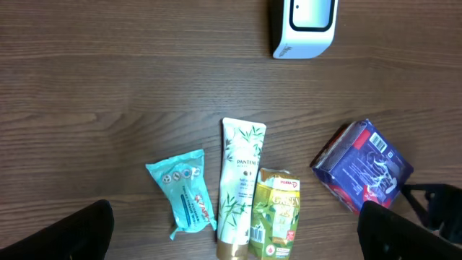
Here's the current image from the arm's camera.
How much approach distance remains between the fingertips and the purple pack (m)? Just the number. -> 0.235
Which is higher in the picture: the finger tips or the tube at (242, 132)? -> the tube at (242, 132)
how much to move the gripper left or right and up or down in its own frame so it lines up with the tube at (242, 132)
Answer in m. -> 0.017 to the right, 0.095 down
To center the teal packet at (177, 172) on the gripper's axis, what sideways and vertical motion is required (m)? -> 0.080 to the left, 0.134 down
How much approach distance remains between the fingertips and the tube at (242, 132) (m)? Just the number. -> 0.264
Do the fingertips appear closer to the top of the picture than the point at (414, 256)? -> yes
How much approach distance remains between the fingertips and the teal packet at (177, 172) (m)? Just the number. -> 0.210
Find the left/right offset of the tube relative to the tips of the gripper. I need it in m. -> 0.017 to the right
